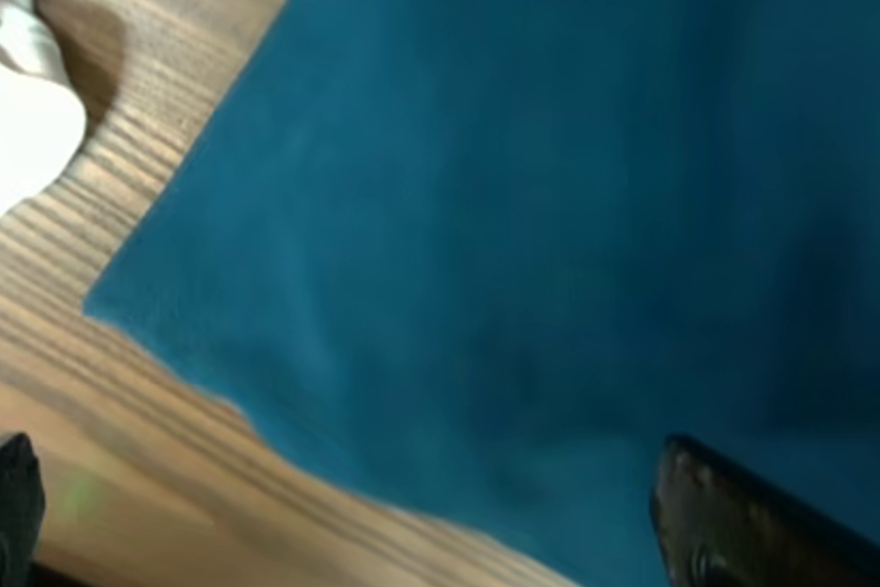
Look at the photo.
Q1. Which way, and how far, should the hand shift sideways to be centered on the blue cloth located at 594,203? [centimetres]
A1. right by 6.1

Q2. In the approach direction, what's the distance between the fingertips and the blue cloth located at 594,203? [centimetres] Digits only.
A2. 8.3

